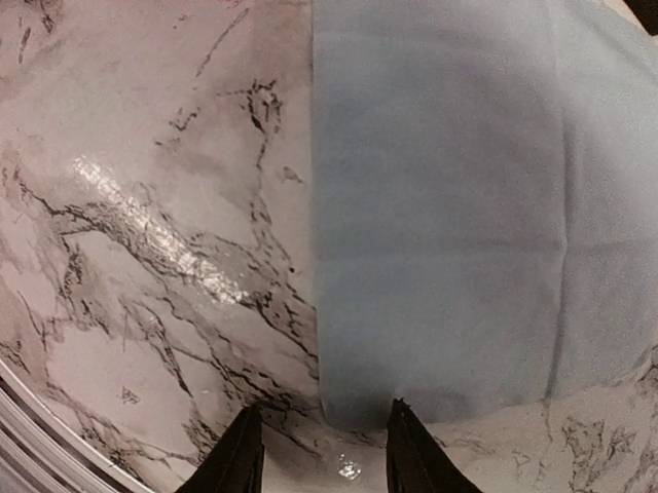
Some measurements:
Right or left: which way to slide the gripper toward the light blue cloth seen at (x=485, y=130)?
right
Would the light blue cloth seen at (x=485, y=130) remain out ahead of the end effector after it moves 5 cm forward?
no
